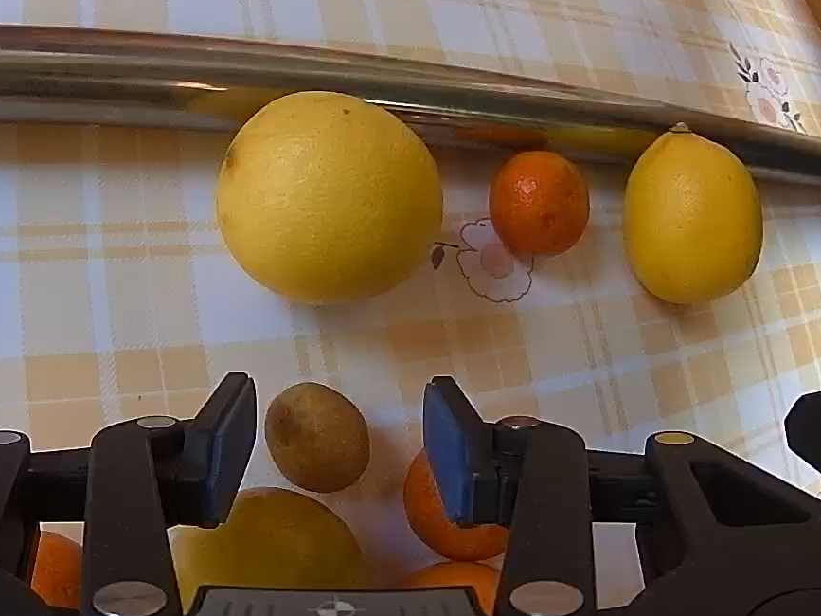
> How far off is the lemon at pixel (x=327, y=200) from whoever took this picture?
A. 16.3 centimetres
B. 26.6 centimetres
A. 16.3 centimetres
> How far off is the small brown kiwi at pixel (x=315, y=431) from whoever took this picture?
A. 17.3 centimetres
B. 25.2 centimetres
A. 17.3 centimetres
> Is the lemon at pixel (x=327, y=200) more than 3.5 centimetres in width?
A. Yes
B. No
A. Yes
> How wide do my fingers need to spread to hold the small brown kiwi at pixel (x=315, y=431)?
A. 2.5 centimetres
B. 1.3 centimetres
A. 2.5 centimetres
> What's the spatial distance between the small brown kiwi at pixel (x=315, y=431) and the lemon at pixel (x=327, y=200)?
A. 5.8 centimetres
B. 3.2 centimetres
A. 5.8 centimetres
